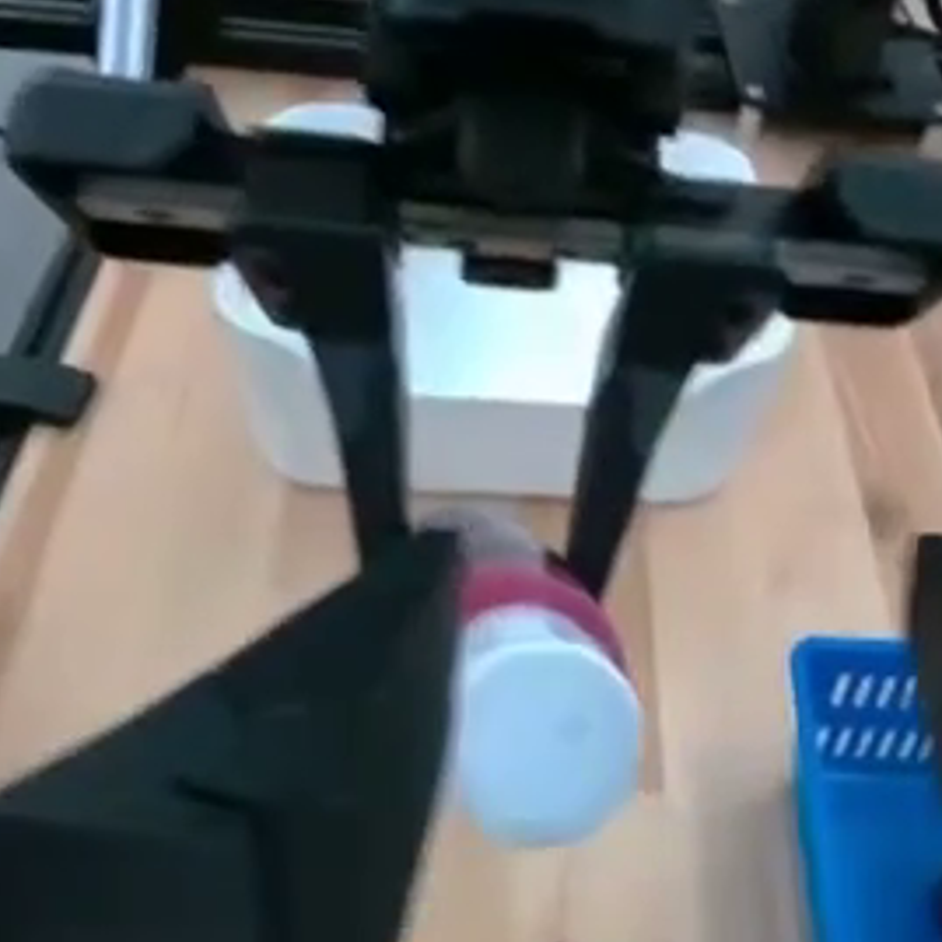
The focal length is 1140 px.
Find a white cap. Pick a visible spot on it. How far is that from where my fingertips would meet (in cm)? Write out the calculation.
Where the fingertips would meet: pixel (693, 579), depth ≈ 10.9 cm
White cap: pixel (548, 698), depth ≈ 14.2 cm
Ahead = object depth − fingertip depth = 14.2 − 10.9 = 3.3 cm
Right of the fingertips ≈ -1.5 cm
Down from the fingertips ≈ 2.0 cm
Distance = √(ahead² + right² + down²) = √(3.3² + (-1.5)² + 2.0²) = 4.1 cm
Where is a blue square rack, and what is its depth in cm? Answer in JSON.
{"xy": [880, 831], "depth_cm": 35.3}
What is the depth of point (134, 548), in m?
0.40
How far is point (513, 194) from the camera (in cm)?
21.2
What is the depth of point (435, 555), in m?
0.10
